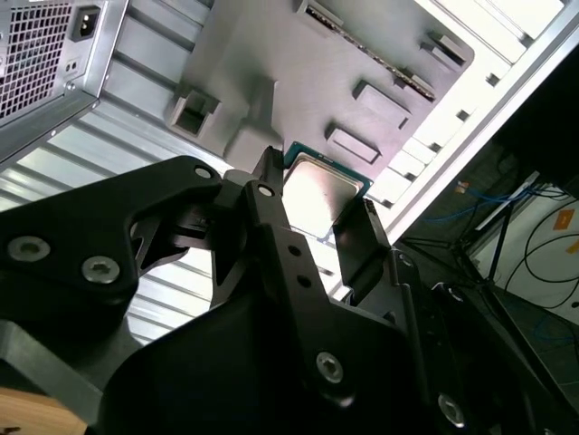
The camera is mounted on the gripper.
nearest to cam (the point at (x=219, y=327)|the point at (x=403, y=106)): The point at (x=219, y=327)
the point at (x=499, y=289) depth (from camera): 153.1 cm
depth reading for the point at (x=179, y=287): 47.2 cm
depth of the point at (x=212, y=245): 11.1 cm
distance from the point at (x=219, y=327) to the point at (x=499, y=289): 175.5 cm
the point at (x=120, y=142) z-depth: 36.0 cm
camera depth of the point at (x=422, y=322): 8.9 cm
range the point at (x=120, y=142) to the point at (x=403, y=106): 28.1 cm
